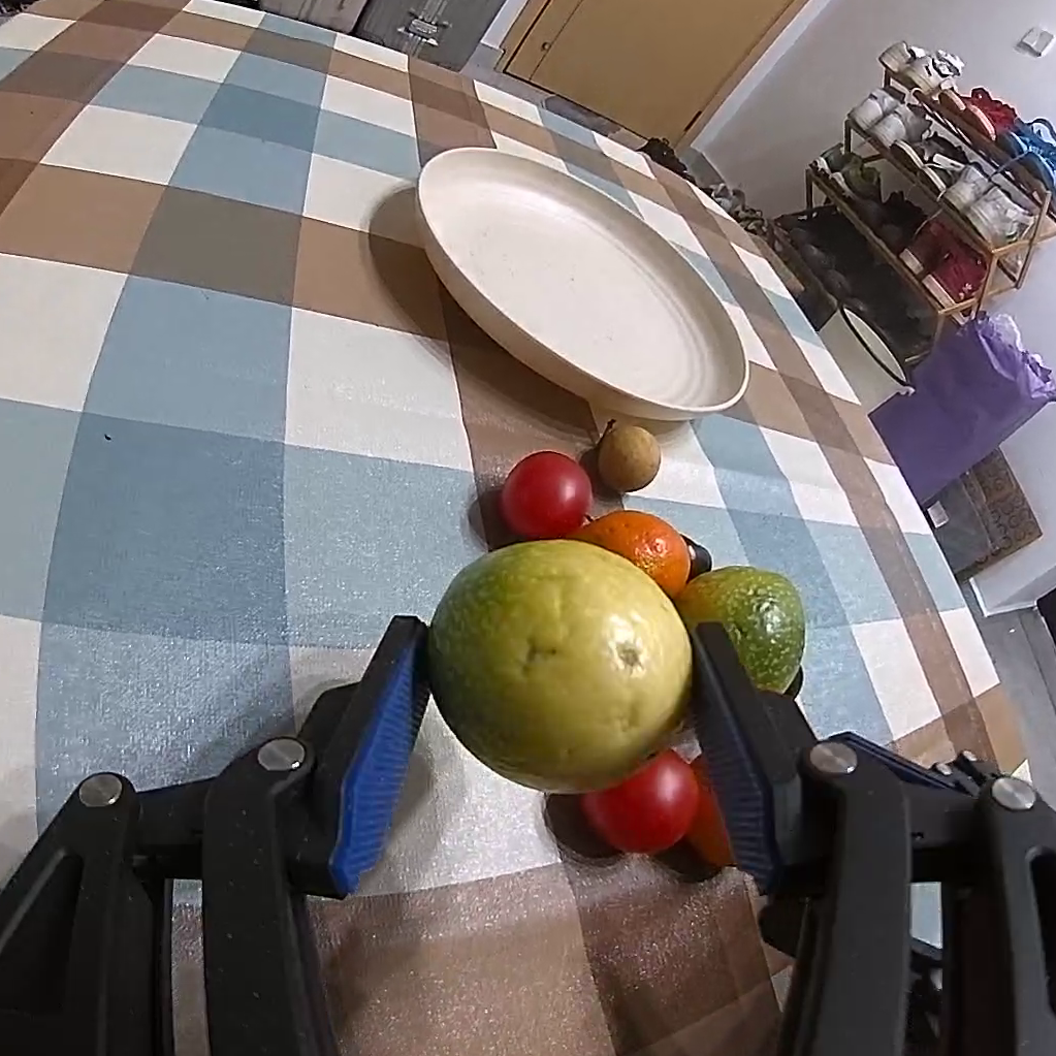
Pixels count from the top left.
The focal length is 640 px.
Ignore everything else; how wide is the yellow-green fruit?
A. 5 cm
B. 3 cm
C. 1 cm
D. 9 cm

A

